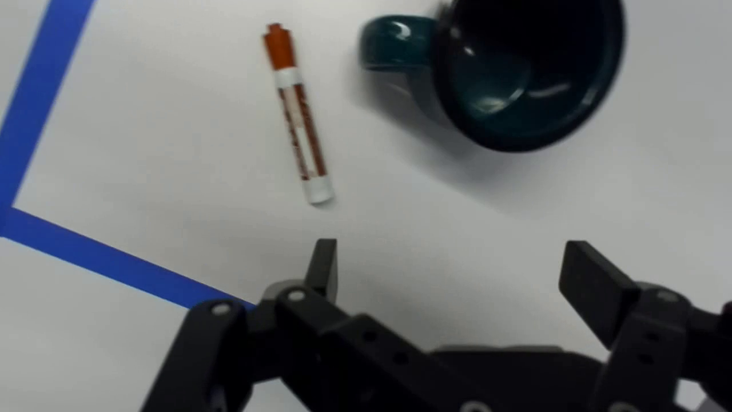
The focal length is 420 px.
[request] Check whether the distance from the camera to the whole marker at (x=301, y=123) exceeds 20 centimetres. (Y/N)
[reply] Y
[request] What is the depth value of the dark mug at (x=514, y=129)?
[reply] 22.7 centimetres
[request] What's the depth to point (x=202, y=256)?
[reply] 30.9 centimetres
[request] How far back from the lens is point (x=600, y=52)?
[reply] 21.5 centimetres
